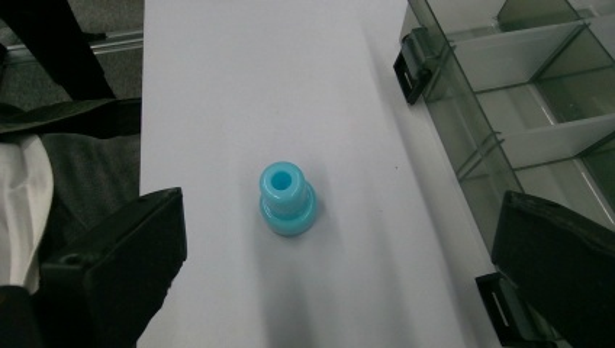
* **proximity winner the small blue stepped peg @ x=287, y=197 vs the surface at x=498, y=87:** the small blue stepped peg @ x=287, y=197
* **point-to-point distance the surface at x=498, y=87–the small blue stepped peg @ x=287, y=197:** 0.141 m
* **the surface at x=447, y=282 camera distance:** 0.139 m
* **extra depth of the surface at x=241, y=148 over the surface at x=164, y=308:** 0.032 m
* **depth at the surface at x=354, y=313:** 0.135 m
* **the surface at x=390, y=325 depth estimate:** 0.133 m
